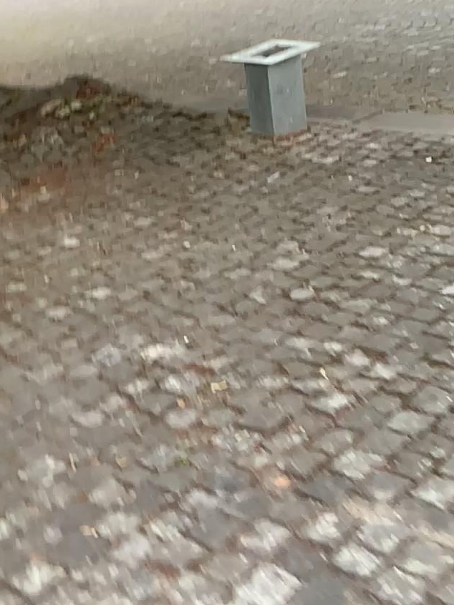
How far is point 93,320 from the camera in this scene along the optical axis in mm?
3662

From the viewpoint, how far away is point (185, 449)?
2858 millimetres

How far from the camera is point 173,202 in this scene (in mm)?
4669

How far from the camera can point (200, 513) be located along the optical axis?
259 centimetres

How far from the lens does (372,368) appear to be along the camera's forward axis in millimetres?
3134

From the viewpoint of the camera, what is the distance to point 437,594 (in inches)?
89.2

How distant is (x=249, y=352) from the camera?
3.32 metres

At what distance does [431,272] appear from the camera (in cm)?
371

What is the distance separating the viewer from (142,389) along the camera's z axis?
10.4 feet
